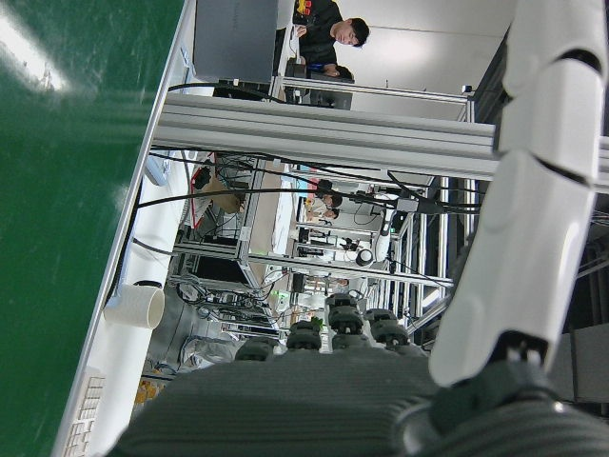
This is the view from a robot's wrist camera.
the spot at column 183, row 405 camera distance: 78 millimetres.
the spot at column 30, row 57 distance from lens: 222 millimetres.
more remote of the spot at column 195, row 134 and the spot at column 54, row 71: The spot at column 195, row 134.
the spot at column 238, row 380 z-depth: 85 millimetres.
